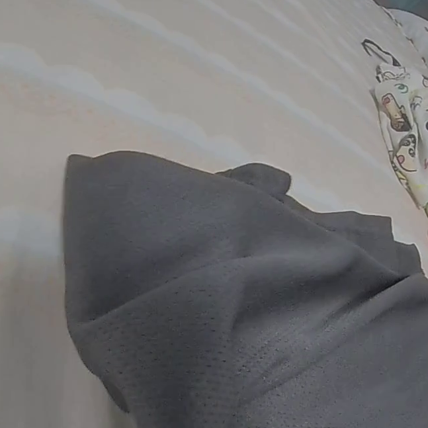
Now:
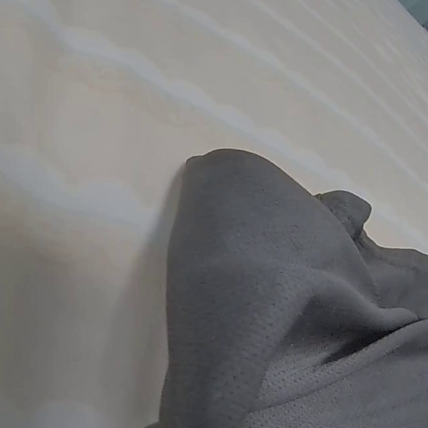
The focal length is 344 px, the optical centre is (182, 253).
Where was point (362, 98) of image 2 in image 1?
out of view
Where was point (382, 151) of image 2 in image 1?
out of view
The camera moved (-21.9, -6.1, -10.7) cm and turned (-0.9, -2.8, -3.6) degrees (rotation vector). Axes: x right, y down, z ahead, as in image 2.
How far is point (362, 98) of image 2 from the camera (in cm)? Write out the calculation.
In image 1: out of view, so can't triangulate
Estimated depth ~ 28.8 cm
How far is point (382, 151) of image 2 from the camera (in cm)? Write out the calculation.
In image 1: out of view, so can't triangulate
Estimated depth ~ 27.0 cm
